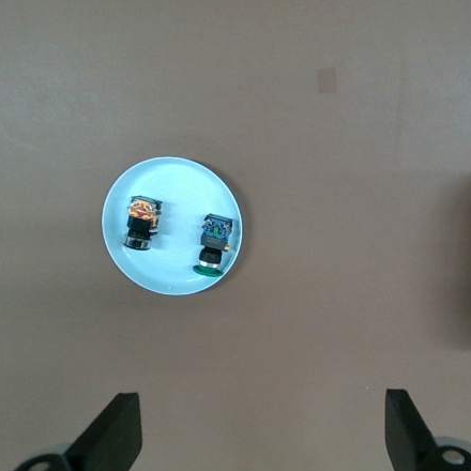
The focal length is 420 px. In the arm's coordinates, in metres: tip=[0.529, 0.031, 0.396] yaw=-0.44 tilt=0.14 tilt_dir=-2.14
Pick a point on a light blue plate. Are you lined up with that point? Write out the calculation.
Light blue plate: pixel (193, 193)
Where the gripper would land: (289, 222)
Error right in the picture ~ -0.128 m
Error up in the picture ~ 0.041 m
Picture right, in the arm's axes = (cos(yaw), sin(yaw)) = (cos(-0.44), sin(-0.44)) = (0.905, -0.426)
Picture up, in the arm's axes = (-sin(yaw), cos(yaw)) = (0.426, 0.905)
Move = error right * picture right + error up * picture up = -0.128 * (0.905, -0.426) + 0.041 * (0.426, 0.905) = (-0.098, 0.092) m
Target = tip + move = (0.529, 0.031) + (-0.098, 0.092) = (0.431, 0.123) m
Distance to move = sqrt((-0.098)**2 + 0.092**2) = 0.134 m
Lined up (within 0.02 m)? 0.134 >= 0.02, so no
